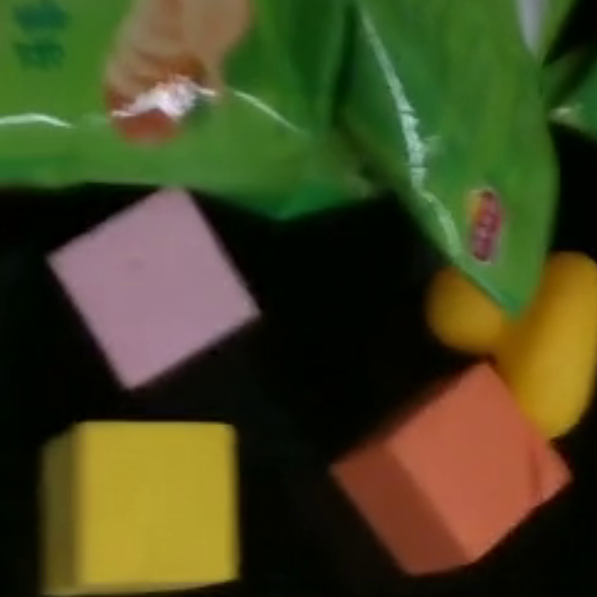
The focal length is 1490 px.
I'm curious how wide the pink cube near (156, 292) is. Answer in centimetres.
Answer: roughly 3.9 centimetres
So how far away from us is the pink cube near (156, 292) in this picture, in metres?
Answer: roughly 0.364 metres
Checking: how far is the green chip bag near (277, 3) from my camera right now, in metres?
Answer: roughly 0.343 metres
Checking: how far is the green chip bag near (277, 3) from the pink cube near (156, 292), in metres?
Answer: roughly 0.075 metres
